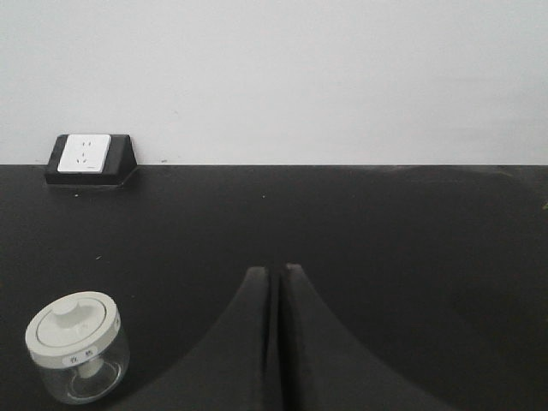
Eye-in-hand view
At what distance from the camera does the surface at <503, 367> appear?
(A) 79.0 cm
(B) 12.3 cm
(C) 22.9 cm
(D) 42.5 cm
D
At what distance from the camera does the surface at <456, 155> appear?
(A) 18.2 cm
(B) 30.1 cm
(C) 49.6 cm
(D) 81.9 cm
D
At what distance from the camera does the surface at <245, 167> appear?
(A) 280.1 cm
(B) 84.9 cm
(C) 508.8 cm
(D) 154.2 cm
B
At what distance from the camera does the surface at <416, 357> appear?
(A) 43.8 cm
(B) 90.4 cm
A
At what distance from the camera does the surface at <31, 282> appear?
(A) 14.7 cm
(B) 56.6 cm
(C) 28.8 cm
B
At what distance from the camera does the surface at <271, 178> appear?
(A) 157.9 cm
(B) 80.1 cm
B
